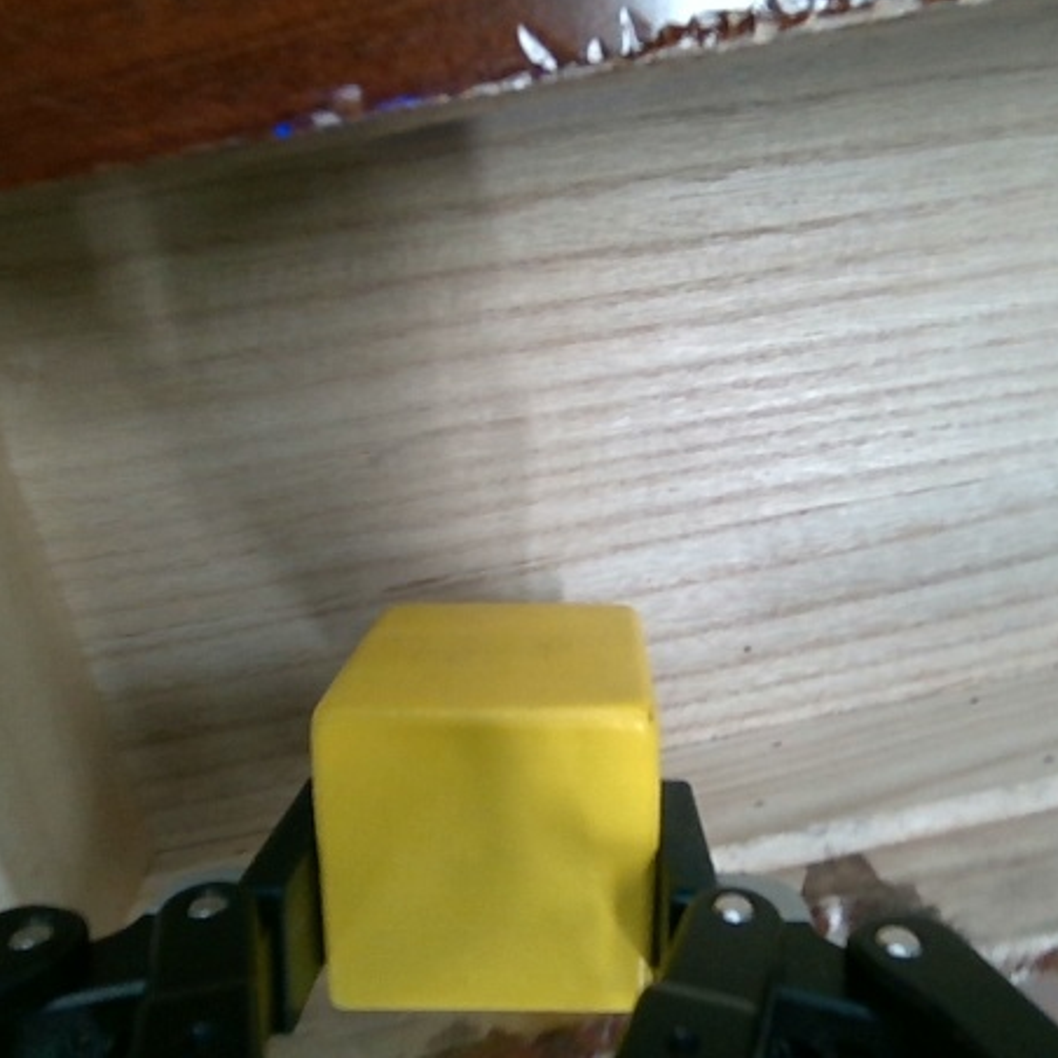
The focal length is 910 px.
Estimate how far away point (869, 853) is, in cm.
18.6
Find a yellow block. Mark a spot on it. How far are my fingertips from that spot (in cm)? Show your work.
Where the fingertips would meet: at (503, 829), depth ≈ 16.4 cm
Yellow block: at (488, 747), depth ≈ 12.6 cm
Forward = object depth - fingertip depth = 12.6 - 16.4 = -3.8 cm
Right of the fingertips ≈ 0.0 cm
Down from the fingertips ≈ -2.5 cm
Total distance = √(forward² + right² + down²) = √((-3.8)² + 0.0² + (-2.5)²) = 4.5 cm
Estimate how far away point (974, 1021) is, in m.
0.09
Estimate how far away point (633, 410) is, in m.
0.20
